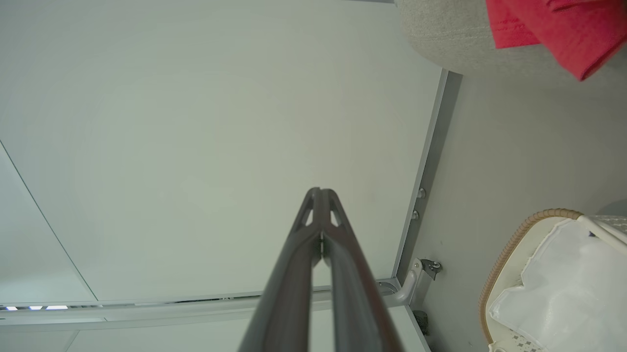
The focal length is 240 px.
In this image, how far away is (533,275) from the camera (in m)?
0.376

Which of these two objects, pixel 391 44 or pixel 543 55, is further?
pixel 391 44

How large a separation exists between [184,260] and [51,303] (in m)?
0.570

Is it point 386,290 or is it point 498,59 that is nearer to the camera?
point 498,59

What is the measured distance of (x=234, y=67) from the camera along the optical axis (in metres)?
0.570

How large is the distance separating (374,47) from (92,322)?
1256 millimetres

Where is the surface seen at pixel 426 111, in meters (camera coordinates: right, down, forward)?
(0.318, -0.178, 0.668)

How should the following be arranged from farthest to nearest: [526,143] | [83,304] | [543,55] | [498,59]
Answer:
[83,304]
[526,143]
[498,59]
[543,55]

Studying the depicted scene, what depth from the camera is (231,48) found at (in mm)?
550

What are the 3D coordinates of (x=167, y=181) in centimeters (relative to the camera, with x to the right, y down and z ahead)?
(-41.1, 1.8, 67.6)

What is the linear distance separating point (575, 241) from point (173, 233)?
36.97 inches

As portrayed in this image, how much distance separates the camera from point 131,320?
0.821m

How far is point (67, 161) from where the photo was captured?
0.610 m

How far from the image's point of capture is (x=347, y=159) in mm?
714

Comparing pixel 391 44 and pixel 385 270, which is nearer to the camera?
pixel 391 44

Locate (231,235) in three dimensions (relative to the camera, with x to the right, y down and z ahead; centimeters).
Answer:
(-26.6, 20.0, 79.0)

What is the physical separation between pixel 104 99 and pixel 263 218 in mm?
516

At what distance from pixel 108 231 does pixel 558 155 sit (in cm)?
114.4

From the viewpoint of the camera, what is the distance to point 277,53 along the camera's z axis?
566 millimetres

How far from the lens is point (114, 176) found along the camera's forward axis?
648mm

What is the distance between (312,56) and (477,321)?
0.807m

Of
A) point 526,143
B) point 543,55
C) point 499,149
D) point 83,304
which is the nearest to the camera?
point 543,55

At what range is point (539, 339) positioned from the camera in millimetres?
382
